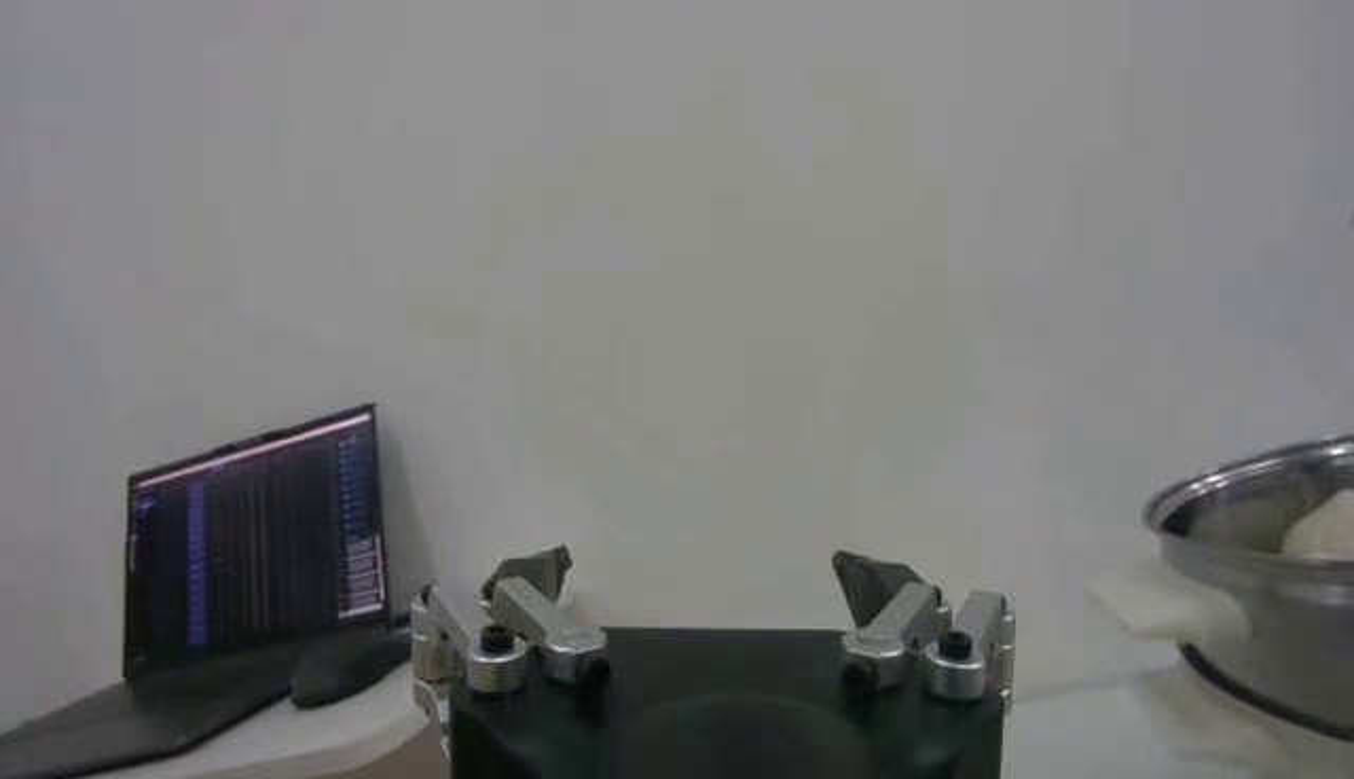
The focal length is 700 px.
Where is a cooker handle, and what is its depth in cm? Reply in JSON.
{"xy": [1168, 606], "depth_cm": 32.5}
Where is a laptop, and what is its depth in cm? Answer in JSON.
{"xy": [257, 551], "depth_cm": 79.2}
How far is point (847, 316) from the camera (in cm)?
68.6
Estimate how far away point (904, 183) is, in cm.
67.2
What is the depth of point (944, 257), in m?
0.665
